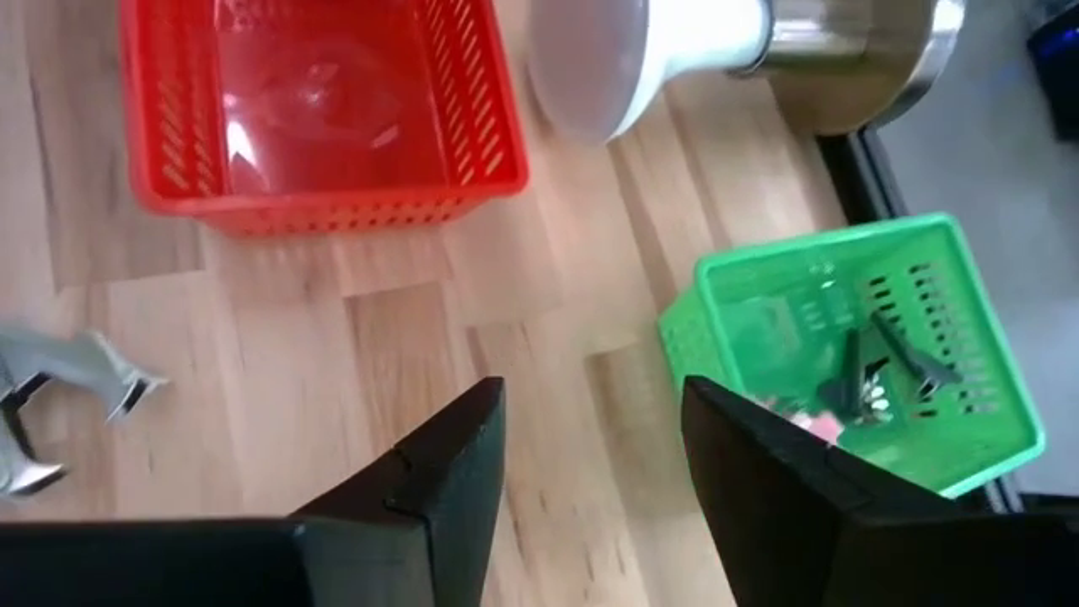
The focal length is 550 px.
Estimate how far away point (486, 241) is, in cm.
23.8
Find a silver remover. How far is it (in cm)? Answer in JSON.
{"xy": [71, 361], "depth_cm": 15.8}
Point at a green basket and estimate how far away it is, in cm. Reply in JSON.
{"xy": [845, 353], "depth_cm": 28.6}
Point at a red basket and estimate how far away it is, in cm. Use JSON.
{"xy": [321, 102], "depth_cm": 22.7}
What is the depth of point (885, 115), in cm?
27.0
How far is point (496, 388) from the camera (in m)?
0.100
